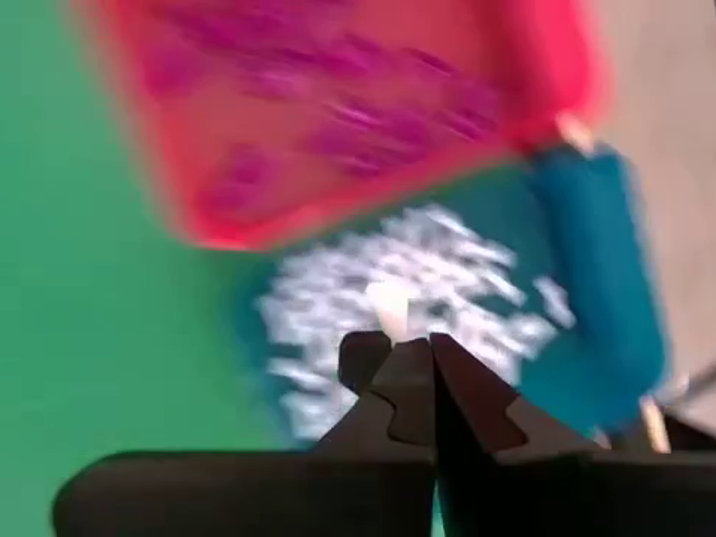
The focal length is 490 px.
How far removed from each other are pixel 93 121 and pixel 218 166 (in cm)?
6.5

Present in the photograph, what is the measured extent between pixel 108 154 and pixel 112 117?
0.061 ft

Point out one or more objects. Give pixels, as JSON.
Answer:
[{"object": "white stick", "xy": [388, 309]}]

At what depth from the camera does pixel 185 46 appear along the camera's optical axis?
9.38 inches

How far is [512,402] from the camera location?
0.231 feet

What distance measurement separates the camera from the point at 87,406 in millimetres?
244

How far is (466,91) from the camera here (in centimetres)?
27.0

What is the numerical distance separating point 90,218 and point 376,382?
0.217 m

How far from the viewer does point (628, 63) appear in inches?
47.33

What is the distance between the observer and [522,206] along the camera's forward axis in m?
0.270

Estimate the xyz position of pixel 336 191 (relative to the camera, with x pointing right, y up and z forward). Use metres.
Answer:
(-0.011, 0.042, 0.265)

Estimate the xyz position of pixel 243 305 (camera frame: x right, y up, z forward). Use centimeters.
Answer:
(-6.0, -1.9, 26.1)

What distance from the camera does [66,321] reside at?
0.242m

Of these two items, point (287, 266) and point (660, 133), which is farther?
point (660, 133)

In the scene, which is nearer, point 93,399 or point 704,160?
point 93,399

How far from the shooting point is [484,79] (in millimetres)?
270

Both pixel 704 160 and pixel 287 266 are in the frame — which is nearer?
pixel 287 266

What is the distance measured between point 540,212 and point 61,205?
0.250 meters
